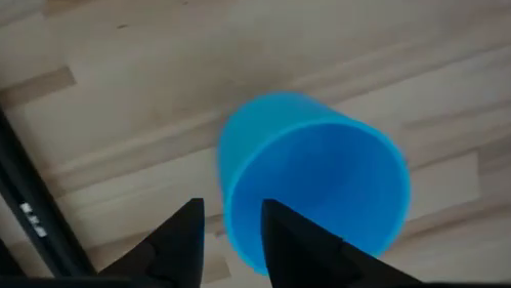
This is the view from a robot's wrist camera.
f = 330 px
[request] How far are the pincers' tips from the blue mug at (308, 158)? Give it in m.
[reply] 0.139 m
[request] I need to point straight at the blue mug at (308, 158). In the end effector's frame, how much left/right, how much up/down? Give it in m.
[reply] right 0.061 m, down 0.023 m
